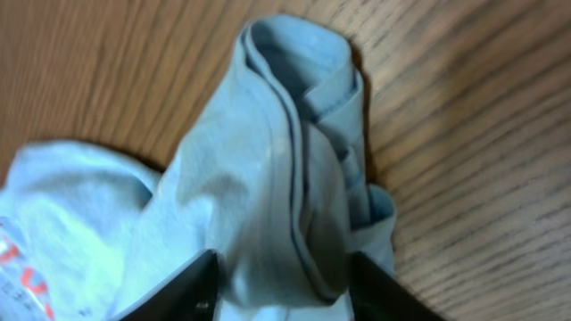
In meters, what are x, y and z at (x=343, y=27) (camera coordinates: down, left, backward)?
(-0.050, -0.023, -0.110)

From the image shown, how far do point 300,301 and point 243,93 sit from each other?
7.4 centimetres

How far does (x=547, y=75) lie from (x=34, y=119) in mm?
293

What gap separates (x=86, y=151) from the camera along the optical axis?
188mm

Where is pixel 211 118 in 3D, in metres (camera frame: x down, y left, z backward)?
(-0.018, 0.030, -0.124)

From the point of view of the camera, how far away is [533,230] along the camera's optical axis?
10.6cm

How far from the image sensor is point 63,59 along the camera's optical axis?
179 millimetres

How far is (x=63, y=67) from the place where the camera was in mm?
181

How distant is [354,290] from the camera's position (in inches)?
3.47

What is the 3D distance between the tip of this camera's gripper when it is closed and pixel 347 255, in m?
0.022

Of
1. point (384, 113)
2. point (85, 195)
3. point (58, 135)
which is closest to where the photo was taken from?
point (384, 113)

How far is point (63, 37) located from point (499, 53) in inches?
8.70

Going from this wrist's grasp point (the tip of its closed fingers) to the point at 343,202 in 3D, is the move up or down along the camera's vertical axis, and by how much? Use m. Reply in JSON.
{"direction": "up", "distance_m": 0.020}

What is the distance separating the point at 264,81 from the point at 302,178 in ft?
0.120

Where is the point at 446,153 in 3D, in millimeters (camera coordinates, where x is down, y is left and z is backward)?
(-2, -62, -110)

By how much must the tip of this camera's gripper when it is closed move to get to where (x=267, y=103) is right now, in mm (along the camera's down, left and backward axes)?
(-54, 5, -6)

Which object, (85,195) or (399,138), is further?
(85,195)

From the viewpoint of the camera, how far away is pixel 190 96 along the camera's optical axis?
0.489 ft

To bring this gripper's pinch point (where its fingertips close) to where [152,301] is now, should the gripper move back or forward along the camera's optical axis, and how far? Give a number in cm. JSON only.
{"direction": "back", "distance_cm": 3.5}

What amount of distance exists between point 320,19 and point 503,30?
0.201 feet

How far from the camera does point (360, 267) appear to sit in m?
0.083

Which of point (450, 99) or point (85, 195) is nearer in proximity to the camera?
point (450, 99)

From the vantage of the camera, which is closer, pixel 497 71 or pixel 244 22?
pixel 497 71

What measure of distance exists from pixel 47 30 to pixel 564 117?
10.18 inches

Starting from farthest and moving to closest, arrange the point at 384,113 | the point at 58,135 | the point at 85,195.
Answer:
the point at 58,135 → the point at 85,195 → the point at 384,113

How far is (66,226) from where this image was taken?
19.9 centimetres

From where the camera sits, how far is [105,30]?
15.8 cm
